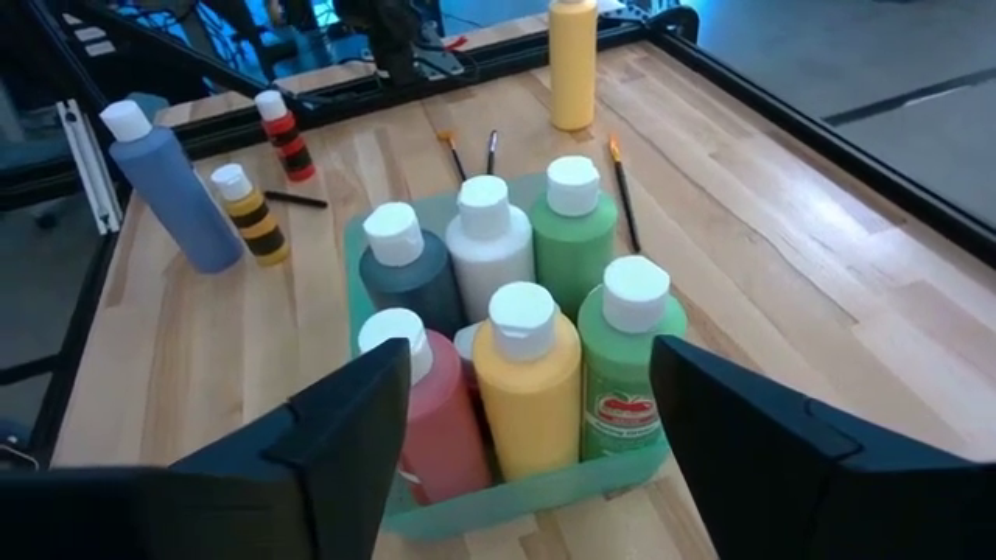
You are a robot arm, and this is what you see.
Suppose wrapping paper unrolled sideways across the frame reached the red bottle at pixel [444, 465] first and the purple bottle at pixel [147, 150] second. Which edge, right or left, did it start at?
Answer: Right
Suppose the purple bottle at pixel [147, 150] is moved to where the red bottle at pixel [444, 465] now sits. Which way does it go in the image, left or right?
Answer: Right
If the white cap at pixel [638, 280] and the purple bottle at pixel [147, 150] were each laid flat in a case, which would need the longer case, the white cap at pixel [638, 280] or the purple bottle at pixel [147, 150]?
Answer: The purple bottle
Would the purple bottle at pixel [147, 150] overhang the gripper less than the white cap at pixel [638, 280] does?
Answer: No
